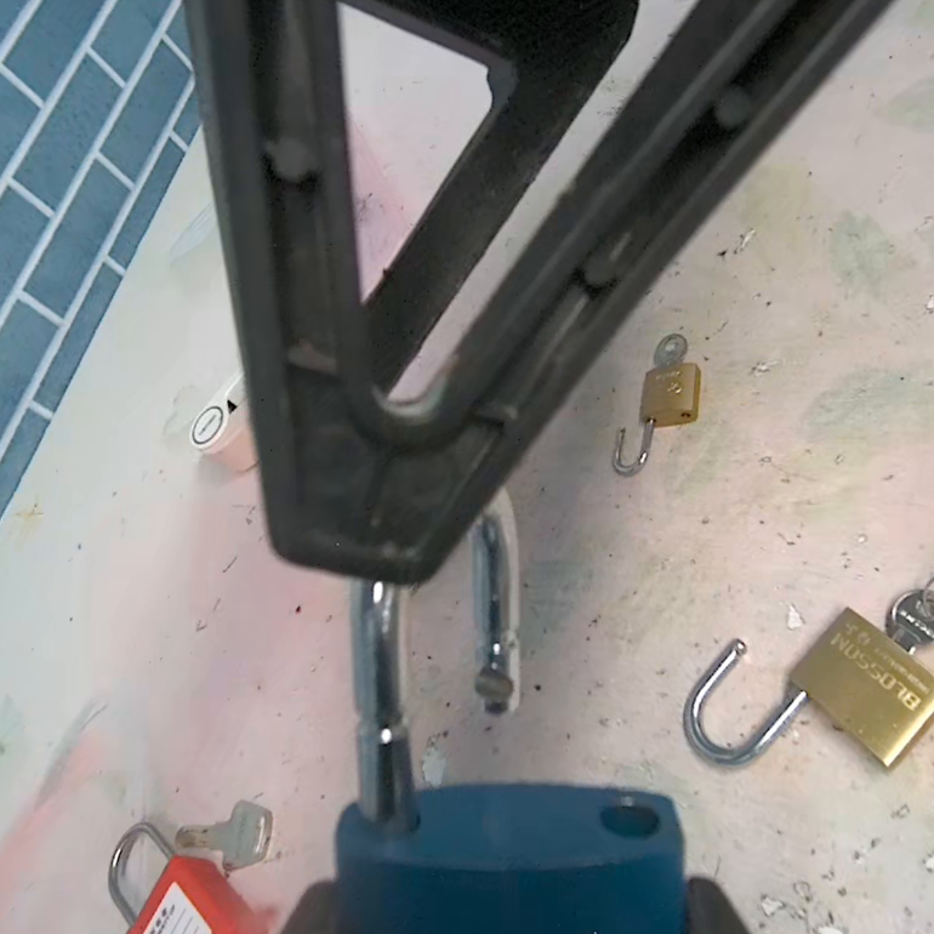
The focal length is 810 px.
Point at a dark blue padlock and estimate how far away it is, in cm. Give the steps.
Pixel: (510, 895)
Edges: (336, 843), (682, 843)
Apparent span = 682 - 336 = 346 px
Physical span ≈ 3.6 cm
Depth = focal length * physical span / apparent span = 810 * 3.6 / 346 = 8.4 cm
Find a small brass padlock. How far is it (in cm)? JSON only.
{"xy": [882, 698], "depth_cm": 22.6}
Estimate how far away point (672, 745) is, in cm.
25.9
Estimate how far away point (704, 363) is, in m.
0.317
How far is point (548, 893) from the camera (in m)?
0.081
